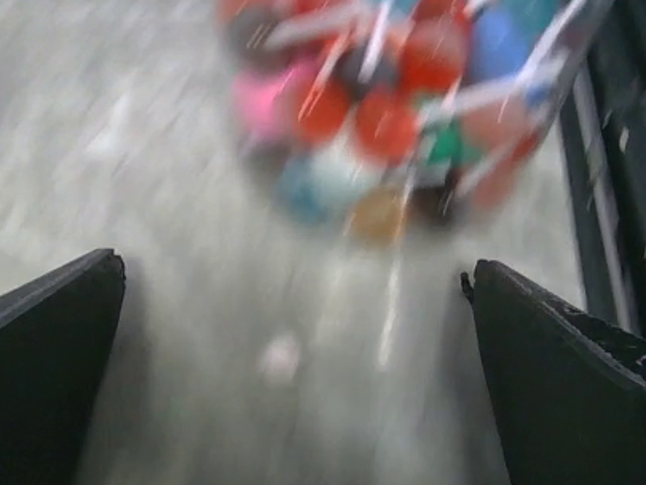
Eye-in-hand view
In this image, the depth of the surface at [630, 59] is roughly 19.3 cm.
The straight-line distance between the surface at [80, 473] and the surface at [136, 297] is 4.0 cm.
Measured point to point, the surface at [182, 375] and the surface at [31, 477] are 4.2 cm apart.
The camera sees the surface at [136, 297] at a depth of 15.3 cm.
